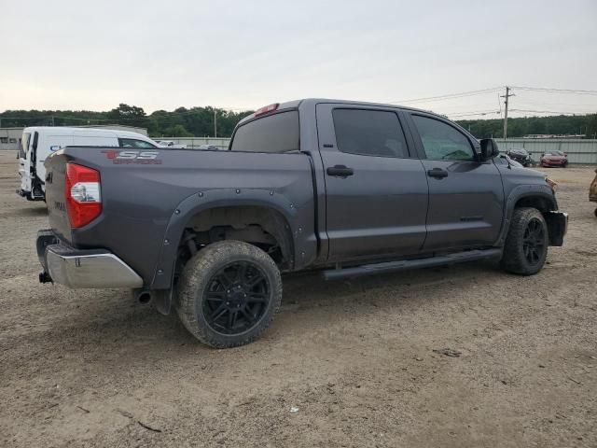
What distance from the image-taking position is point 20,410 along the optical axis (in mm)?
2486

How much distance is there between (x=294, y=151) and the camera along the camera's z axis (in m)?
3.75

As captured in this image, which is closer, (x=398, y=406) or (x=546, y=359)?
(x=398, y=406)

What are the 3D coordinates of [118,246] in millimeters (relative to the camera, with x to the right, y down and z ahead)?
(-1174, 149, 2863)

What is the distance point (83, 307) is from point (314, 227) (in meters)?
2.34

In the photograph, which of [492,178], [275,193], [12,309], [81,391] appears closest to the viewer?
[81,391]

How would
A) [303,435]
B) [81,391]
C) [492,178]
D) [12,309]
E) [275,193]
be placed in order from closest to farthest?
[303,435]
[81,391]
[275,193]
[12,309]
[492,178]

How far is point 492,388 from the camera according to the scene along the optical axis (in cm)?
271

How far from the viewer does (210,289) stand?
125 inches

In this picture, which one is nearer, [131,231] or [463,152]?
[131,231]

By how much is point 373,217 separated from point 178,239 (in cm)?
172

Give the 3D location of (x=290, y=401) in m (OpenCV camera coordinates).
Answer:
(-0.05, 1.04, 2.58)

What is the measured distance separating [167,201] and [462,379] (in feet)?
7.40

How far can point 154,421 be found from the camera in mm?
2391

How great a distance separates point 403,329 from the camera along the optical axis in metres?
3.65

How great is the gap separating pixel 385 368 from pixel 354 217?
4.28 ft

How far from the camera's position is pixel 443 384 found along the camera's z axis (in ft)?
9.09

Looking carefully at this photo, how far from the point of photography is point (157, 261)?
299 centimetres

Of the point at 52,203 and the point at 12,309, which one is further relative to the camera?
the point at 12,309

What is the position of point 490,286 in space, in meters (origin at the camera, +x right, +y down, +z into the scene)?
(2.10, 0.68, 4.82)

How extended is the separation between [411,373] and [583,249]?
5.15m

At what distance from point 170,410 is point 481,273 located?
415cm

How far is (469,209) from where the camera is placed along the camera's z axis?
4.57 metres
